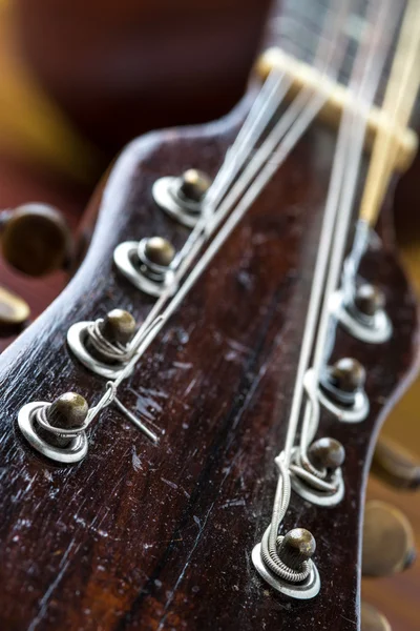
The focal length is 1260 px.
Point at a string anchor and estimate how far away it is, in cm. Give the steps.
Location: (57, 427)
Edges: (21, 408), (87, 445)
Size in pixels = sqrt((87 - 21)^2 + (445 - 408)^2) = 76 px
Physical size ≈ 1.2 cm
Depth = focal length * physical size / size in pixels = 1260 * 1.2 / 76 = 19.9 cm
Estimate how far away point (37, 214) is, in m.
0.253
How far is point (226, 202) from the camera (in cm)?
27.9
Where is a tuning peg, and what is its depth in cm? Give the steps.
Location: (386, 540)
Edges: (383, 502), (389, 574)
Size in pixels = sqrt((389 - 383)^2 + (574 - 502)^2) = 72 px
Physical size ≈ 1.4 cm
Depth = focal length * physical size / size in pixels = 1260 * 1.4 / 72 = 24.5 cm
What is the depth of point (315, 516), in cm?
22.0
